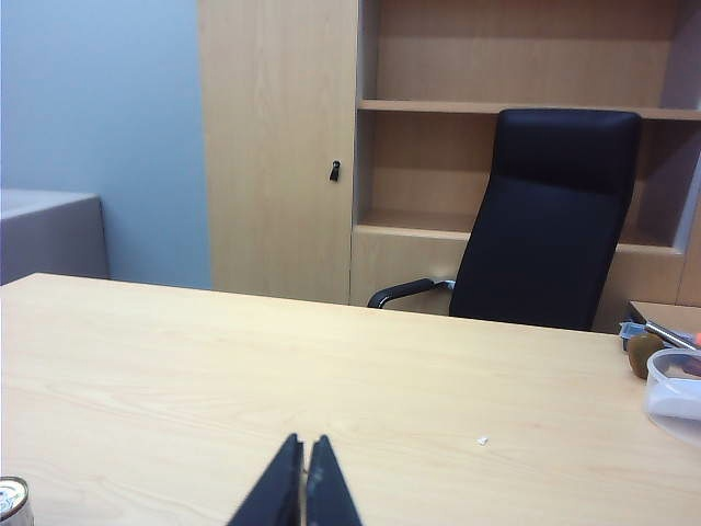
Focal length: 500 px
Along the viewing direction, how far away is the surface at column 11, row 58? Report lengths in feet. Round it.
around 7 feet
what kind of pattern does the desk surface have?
It has a pale wood-grain pattern.
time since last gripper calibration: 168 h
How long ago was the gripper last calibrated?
The gripper was last calibrated 168 h ago.
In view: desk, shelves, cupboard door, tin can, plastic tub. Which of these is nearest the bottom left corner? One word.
can
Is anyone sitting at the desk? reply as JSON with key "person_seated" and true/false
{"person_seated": false}
